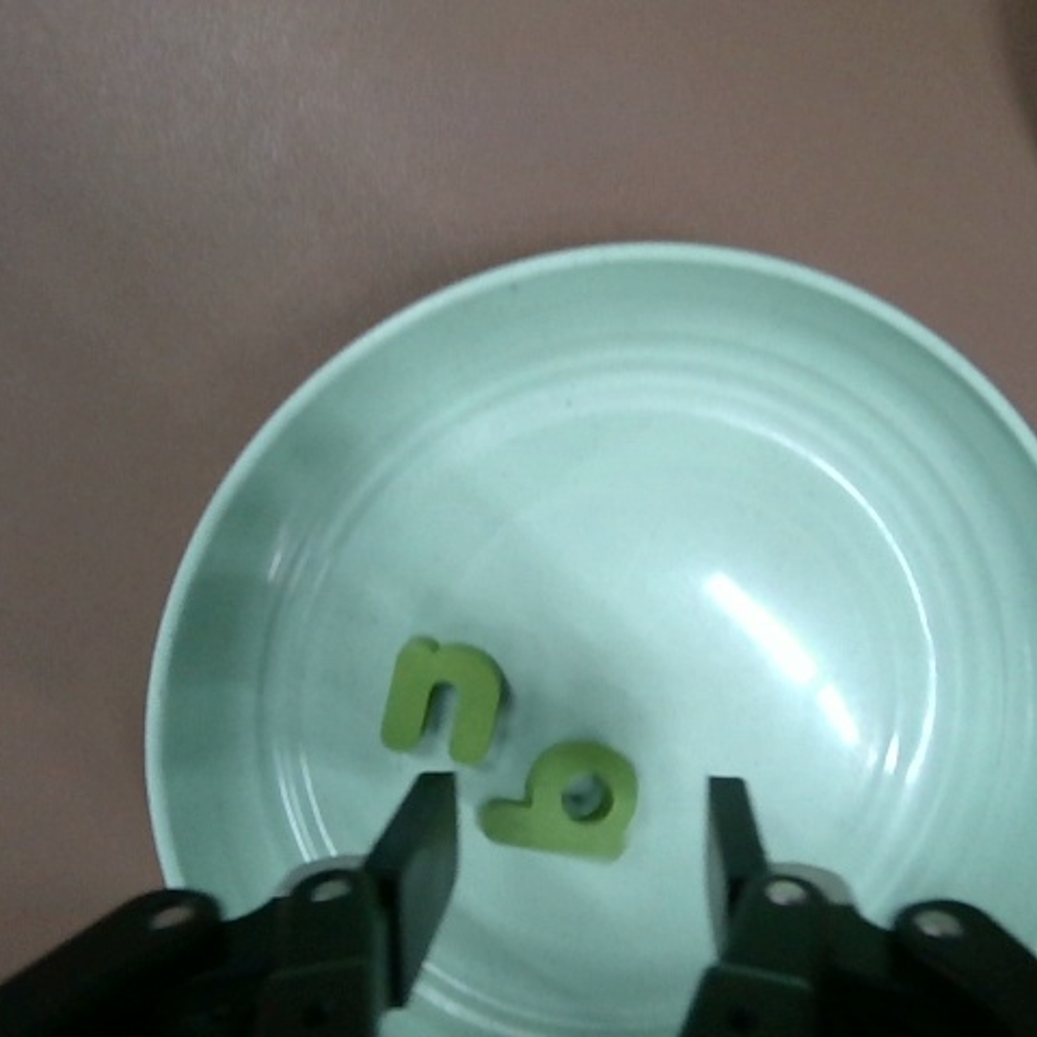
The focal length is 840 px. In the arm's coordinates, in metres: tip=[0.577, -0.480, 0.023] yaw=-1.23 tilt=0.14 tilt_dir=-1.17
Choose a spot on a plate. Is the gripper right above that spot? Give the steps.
Plate: pixel (744, 530)
Spot straight below the gripper: (573, 802)
Gap right in the image ≈ 0.041 m
Gap up in the image ≈ 0.059 m
Image right, in the arm's axes = (cos(yaw), sin(yaw)) = (cos(-1.23), sin(-1.23)) = (0.334, -0.942)
Image up, in the arm's axes = (-sin(yaw), cos(yaw)) = (0.942, 0.334)
Move = gap right · image right + gap up · image up = 0.041 · (0.334, -0.942) + 0.059 · (0.942, 0.334) = (0.069, -0.019) m
Target = tip + move = (0.577, -0.480) + (0.069, -0.019) = (0.646, -0.499) m
Length of the move = √(0.069² + (-0.019)²) = 0.072 m
Lined up (within 0.02 m)? 0.072 ≥ 0.02, so no
